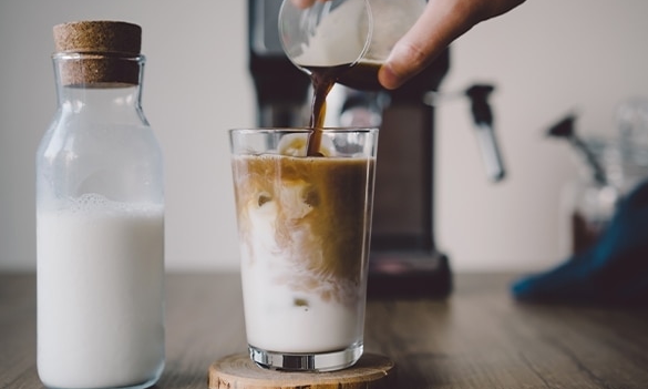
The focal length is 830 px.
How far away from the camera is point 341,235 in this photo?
718mm

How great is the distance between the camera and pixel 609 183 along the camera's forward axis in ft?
5.44

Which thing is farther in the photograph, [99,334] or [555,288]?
[555,288]

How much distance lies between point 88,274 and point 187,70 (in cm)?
144

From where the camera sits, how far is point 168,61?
2091mm

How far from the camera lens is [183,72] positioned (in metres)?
2.09

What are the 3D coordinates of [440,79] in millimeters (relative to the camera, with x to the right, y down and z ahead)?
(198, -196, 1415)

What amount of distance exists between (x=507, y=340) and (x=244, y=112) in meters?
1.24

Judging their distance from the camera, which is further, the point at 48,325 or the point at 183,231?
the point at 183,231

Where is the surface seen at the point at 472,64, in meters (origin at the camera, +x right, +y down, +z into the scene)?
(0.37, -0.32, 2.08)

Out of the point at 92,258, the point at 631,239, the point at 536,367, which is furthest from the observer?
the point at 631,239

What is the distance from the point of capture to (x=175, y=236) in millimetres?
2115

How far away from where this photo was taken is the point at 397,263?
139 cm

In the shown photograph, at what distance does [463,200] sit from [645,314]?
90cm

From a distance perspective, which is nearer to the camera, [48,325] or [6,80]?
[48,325]

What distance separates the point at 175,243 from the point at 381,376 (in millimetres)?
1464

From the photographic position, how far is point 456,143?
2.10m

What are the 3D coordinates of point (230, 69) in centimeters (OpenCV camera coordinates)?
(-23, -31, 209)

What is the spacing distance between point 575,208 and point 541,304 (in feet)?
1.45

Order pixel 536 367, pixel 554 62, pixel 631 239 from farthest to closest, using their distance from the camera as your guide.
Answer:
pixel 554 62 > pixel 631 239 > pixel 536 367

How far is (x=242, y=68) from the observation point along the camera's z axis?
2.08 m

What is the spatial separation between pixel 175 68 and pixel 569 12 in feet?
3.27

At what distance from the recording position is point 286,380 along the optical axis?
0.69 m
